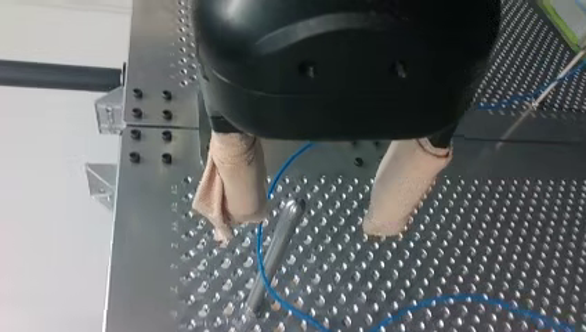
the surface at (339, 172) camera distance (millimeters): 469
the surface at (353, 311) camera distance (millimeters): 373
the metal post at (272, 255) camera distance (millimeters): 271
the surface at (131, 305) camera distance (millimeters): 331
the surface at (416, 263) camera distance (millimeters): 424
the surface at (502, 237) camera distance (millimeters): 470
the surface at (102, 90) distance from viewpoint (millimeters): 503
